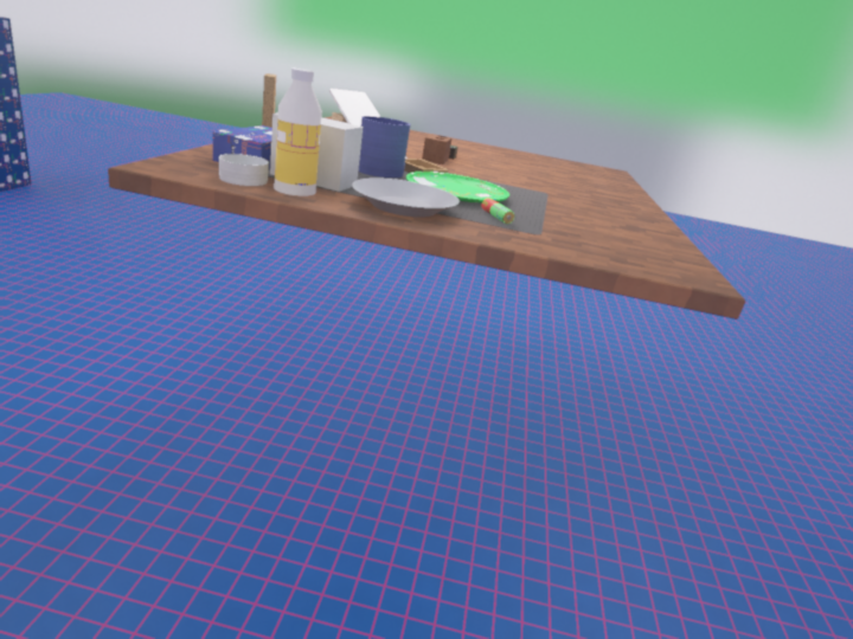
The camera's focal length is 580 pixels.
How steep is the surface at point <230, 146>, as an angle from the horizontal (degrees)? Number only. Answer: 90
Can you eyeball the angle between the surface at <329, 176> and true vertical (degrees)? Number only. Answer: 0
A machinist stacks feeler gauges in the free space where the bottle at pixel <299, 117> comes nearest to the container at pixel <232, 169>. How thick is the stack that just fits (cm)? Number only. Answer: 1.6
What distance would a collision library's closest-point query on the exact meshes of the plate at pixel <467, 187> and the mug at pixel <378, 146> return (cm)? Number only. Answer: 2.2
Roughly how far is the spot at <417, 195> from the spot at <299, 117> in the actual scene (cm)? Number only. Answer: 21.9
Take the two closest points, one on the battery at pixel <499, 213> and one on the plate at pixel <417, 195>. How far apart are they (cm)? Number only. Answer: 5.7
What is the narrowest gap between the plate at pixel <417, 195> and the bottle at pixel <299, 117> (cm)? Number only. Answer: 5.4
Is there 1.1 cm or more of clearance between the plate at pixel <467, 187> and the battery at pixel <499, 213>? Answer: Yes.
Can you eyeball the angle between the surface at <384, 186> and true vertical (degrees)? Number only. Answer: 57
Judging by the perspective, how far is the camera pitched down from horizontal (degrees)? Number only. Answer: 25
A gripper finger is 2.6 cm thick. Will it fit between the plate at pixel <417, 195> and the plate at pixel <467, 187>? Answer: No.
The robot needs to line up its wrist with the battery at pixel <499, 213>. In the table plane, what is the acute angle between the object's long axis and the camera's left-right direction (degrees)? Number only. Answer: 68
